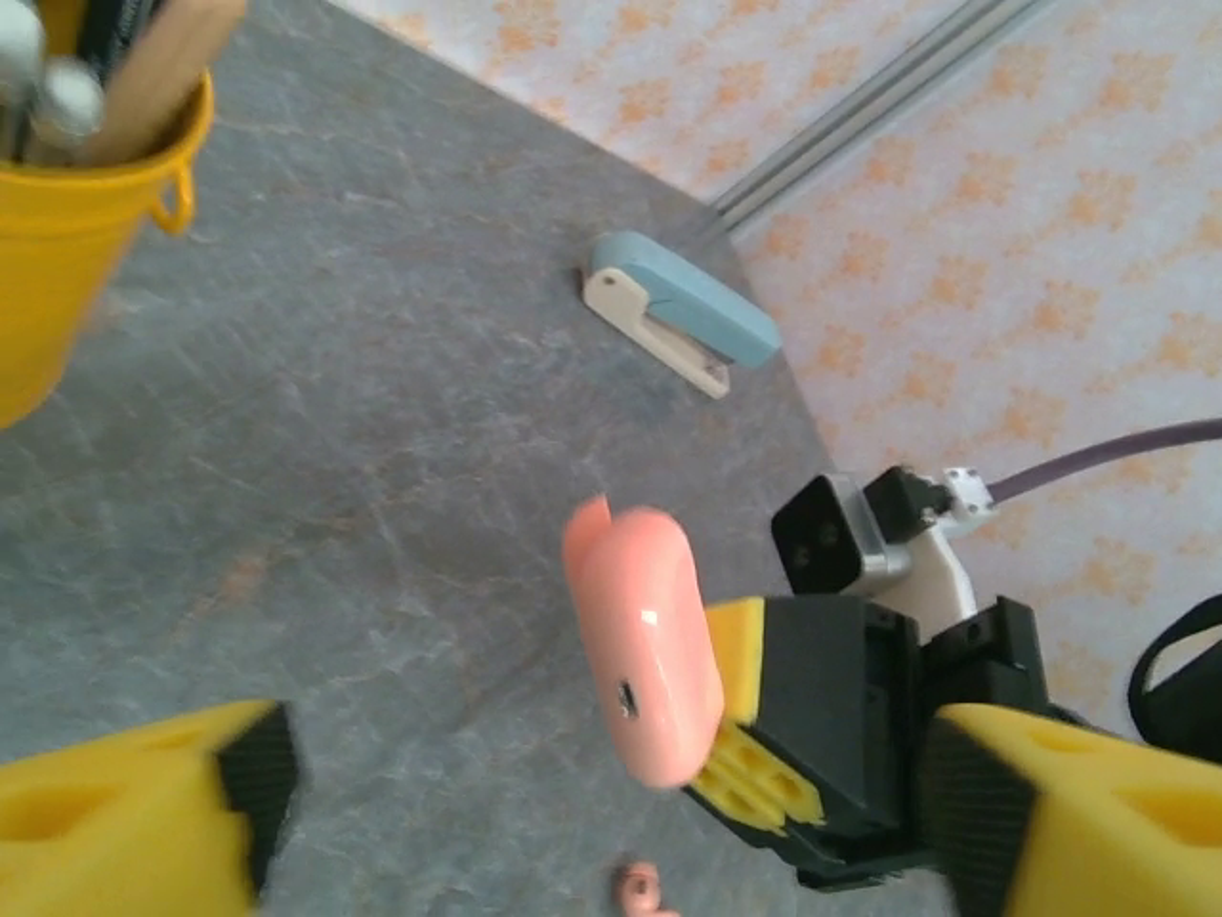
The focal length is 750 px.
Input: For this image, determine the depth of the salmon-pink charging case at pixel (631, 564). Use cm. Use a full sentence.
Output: Relative to the camera, the salmon-pink charging case at pixel (631, 564) sits at a depth of 15.9 centimeters.
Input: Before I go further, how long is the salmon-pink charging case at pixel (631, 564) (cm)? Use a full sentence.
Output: End to end, the salmon-pink charging case at pixel (631, 564) spans about 6.0 centimeters.
